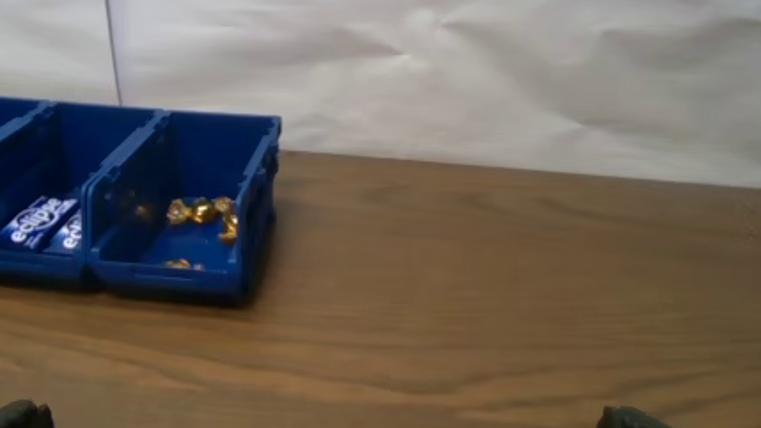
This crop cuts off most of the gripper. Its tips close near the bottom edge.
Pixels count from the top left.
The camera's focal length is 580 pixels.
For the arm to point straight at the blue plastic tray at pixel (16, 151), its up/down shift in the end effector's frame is 8 centimetres down.
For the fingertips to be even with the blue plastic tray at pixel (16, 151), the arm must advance 33 centimetres.
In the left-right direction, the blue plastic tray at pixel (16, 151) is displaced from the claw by 24 centimetres left.
